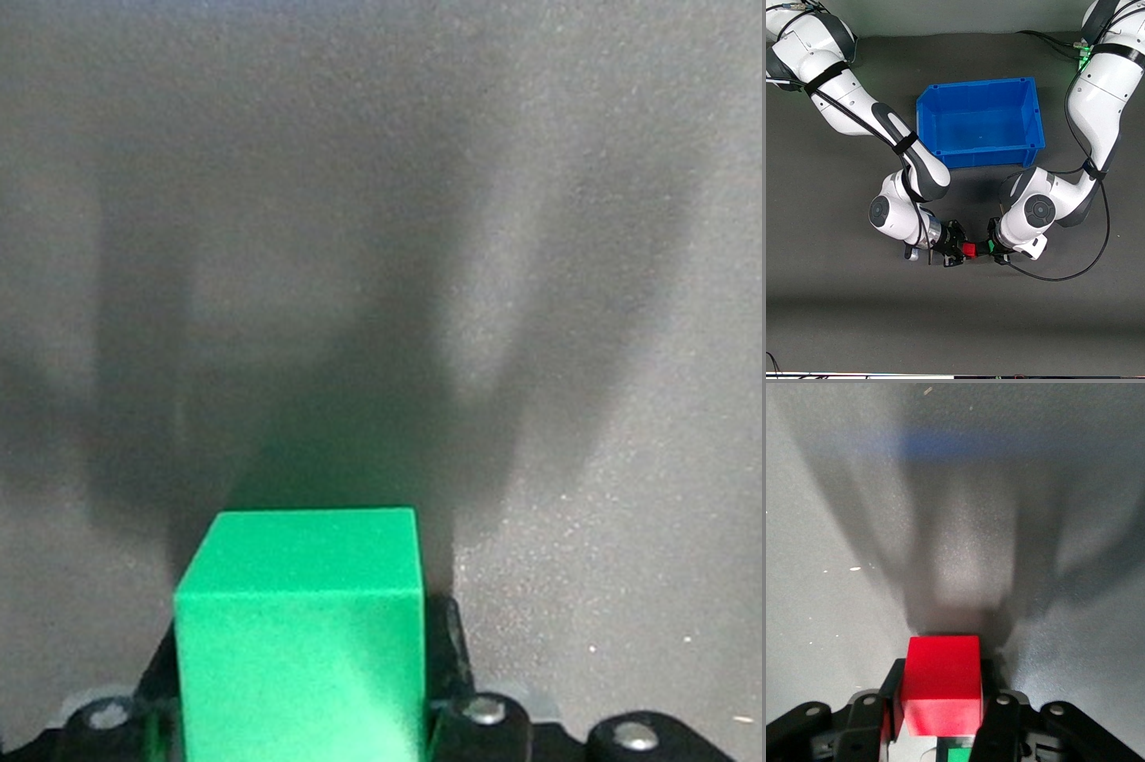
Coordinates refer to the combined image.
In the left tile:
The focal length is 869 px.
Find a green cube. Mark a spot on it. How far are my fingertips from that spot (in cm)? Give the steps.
Where the fingertips would meet: pixel (321, 686), depth: about 16.4 cm
Green cube: pixel (300, 665), depth: about 12.3 cm
Ahead = object depth - fingertip depth = 12.3 - 16.4 = -4.1 cm
Right of the fingertips: about 0.0 cm
Down from the fingertips: about -1.9 cm
Distance = sqrt(ahead^2 + right^2 + down^2) = sqrt((-4.1)^2 + 0.0^2 + (-1.9)^2) = 4.5 cm
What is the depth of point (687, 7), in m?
0.124
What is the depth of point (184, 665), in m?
0.123
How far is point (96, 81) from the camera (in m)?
0.129
